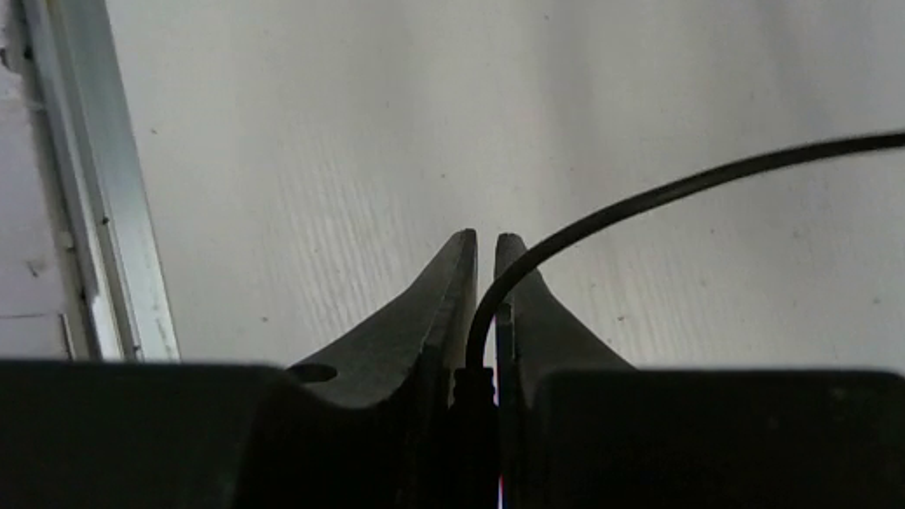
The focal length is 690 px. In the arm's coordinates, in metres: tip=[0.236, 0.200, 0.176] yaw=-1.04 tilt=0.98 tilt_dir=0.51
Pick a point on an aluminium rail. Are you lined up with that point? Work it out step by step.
Aluminium rail: pixel (61, 95)
Where the gripper would land if lowered vertically: (490, 244)
Error right in the picture ≈ -0.199 m
Error up in the picture ≈ 0.067 m
Picture right, in the arm's axes = (cos(yaw), sin(yaw)) = (cos(-1.04), sin(-1.04)) = (0.506, -0.862)
Picture up, in the arm's axes = (-sin(yaw), cos(yaw)) = (0.862, 0.506)
Move = error right × picture right + error up × picture up = -0.199 × (0.506, -0.862) + 0.067 × (0.862, 0.506) = (-0.043, 0.205) m
Target = tip + move = (0.236, 0.200) + (-0.043, 0.205) = (0.193, 0.405) m
Length of the move = √((-0.043)² + 0.205²) = 0.209 m
Lined up (within 0.02 m)? 0.209 ≥ 0.02, so no
